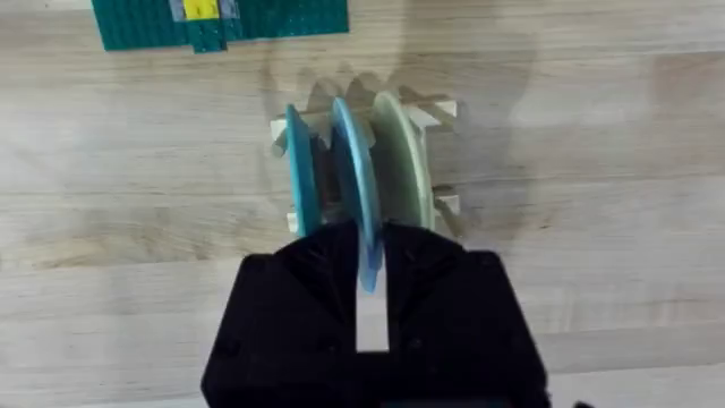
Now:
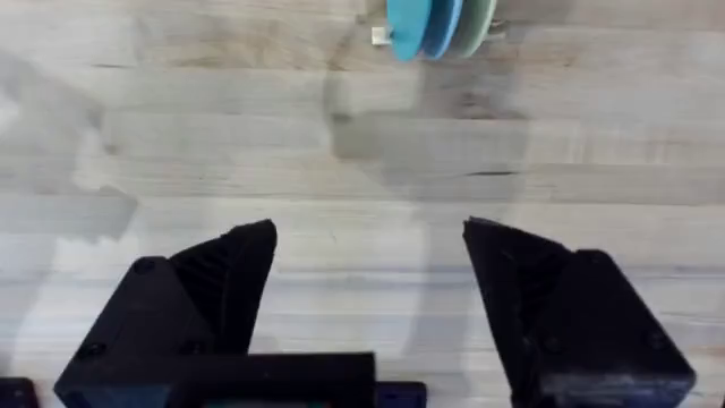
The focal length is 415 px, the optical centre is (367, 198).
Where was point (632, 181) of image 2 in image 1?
[633, 345]
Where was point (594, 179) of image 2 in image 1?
[586, 346]
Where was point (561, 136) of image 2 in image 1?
[542, 305]
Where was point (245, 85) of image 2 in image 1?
[138, 282]
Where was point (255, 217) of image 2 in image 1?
out of view
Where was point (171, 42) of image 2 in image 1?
[35, 242]
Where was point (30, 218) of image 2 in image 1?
out of view
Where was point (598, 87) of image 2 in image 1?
[585, 248]
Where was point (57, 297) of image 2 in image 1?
out of view
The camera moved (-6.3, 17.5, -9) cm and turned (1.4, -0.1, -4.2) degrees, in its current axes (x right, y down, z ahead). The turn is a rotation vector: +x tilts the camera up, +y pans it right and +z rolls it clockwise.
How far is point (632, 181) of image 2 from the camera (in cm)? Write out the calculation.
In image 1: (633, 345)
Lens distortion: small
Without the rotation = (633, 345) rotated by (-1.4, 0.1, 4.2) degrees = (625, 376)
Shift in y = 376 - 181 = 195 px
Pixels from centre = 376 - 198 = 178 px
Depth = (focal length × move down - pixels from centre × move ahead) / shift = (415 × 17.5 - 178 × (-9)) / 195 = (7262.5 - (-1602)) / 195 = 8864.5 / 195 = 45.5 cm
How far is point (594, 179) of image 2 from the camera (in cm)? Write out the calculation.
In image 1: (586, 346)
Lens distortion: small
Without the rotation = (586, 346) rotated by (-1.4, 0.1, 4.2) degrees = (577, 374)
Shift in y = 374 - 179 = 195 px
Pixels from centre = 374 - 198 = 176 px
Depth = (focal length × move down - pixels from centre × move ahead) / shift = (415 × 17.5 - 176 × (-9)) / 195 = (7262.5 - (-1584)) / 195 = 8846.5 / 195 = 45.4 cm
